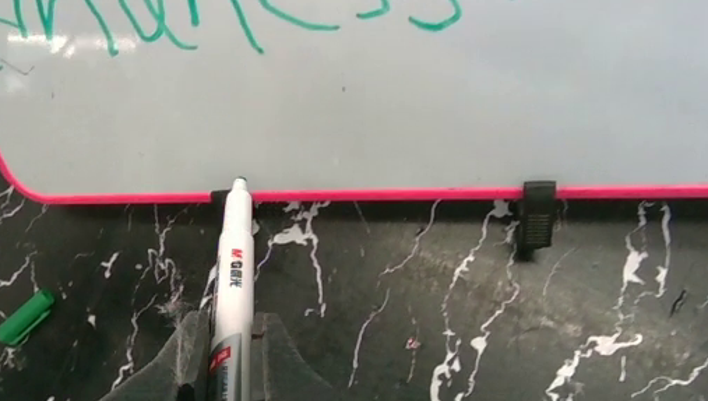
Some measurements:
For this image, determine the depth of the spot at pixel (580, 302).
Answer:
It's about 30.3cm away.
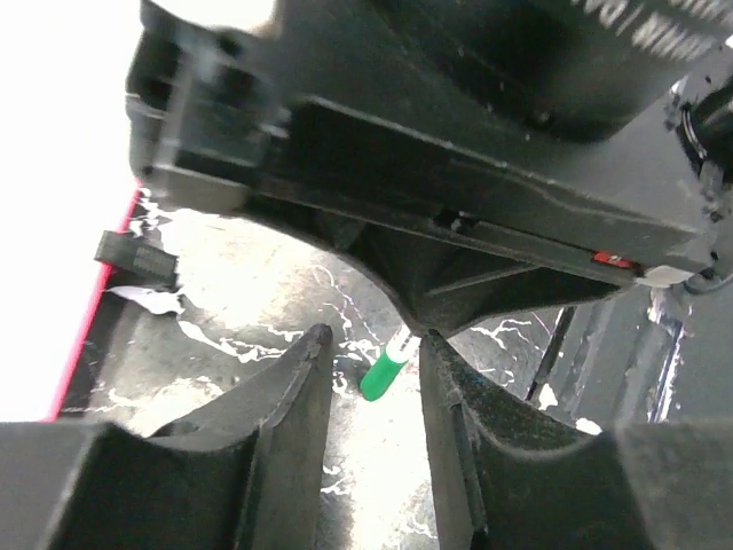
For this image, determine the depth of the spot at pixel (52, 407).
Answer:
It's about 18.3cm away.
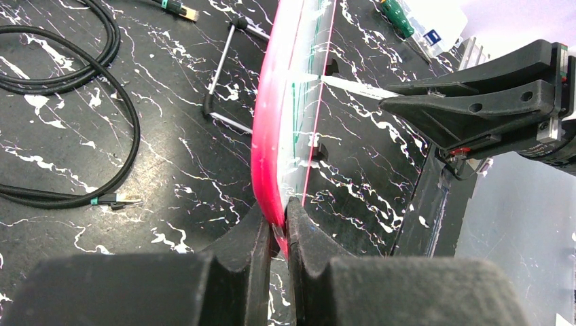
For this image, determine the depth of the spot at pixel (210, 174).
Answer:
It's about 33.5cm away.
